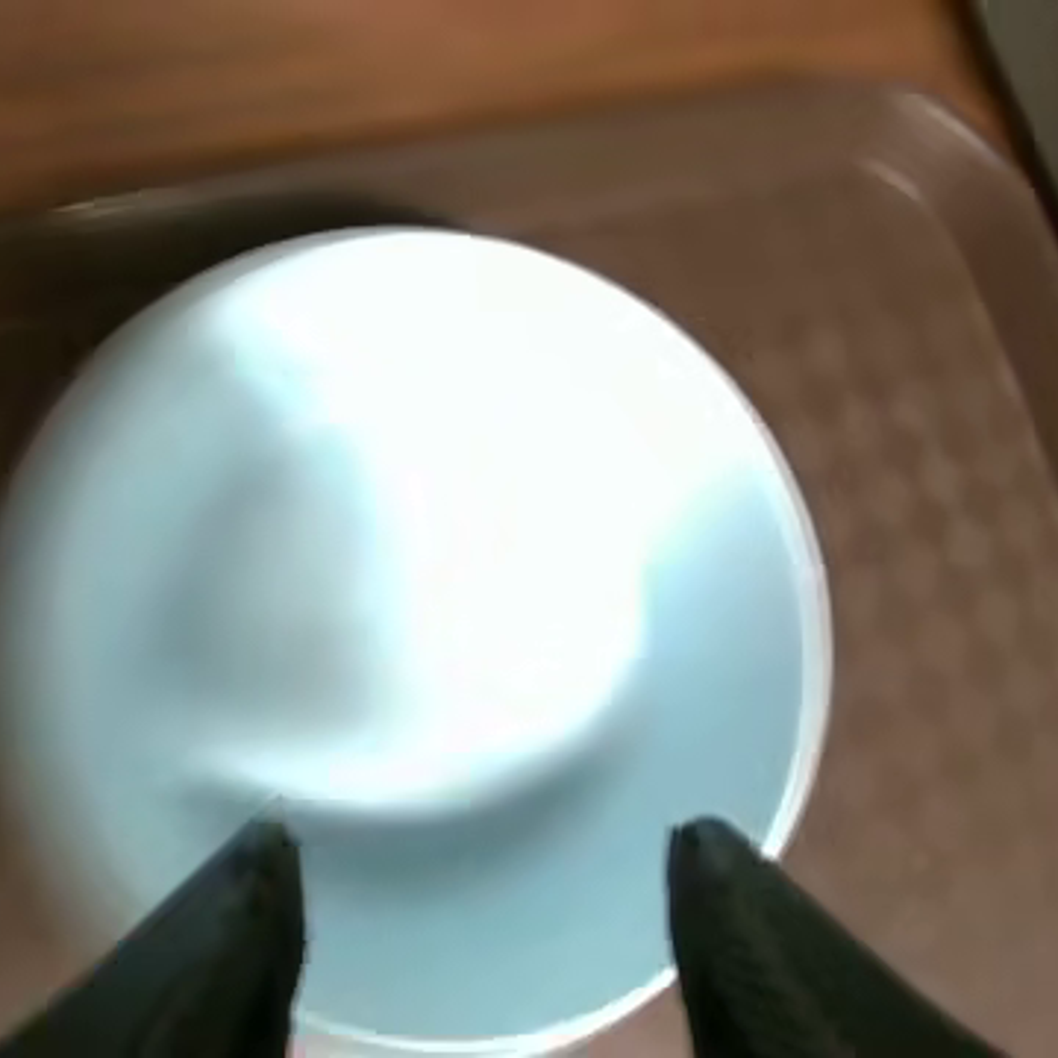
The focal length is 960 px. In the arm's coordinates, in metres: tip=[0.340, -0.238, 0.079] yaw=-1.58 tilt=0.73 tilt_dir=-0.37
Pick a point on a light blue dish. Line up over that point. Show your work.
Light blue dish: pixel (486, 856)
Where the gripper would land: (331, 810)
Gap right in the image: about 0.027 m
Gap up in the image: about -0.009 m
Image right, in the arm's axes = (cos(yaw), sin(yaw)) = (cos(-1.58), sin(-1.58)) = (-0.009, -1.000)
Image up, in the arm's axes = (-sin(yaw), cos(yaw)) = (1.000, -0.009)
Move = gap right * image right + gap up * image up = 0.027 * (-0.009, -1.000) + (-0.009) * (1.000, -0.009) = (-0.009, -0.027) m
New position = tip + move = (0.340, -0.238) + (-0.009, -0.027) = (0.331, -0.265) m
Distance to move = sqrt((-0.009)^2 + (-0.027)^2) = 0.028 m
Lined up already (within 0.02 m)? 0.028 >= 0.02, so no
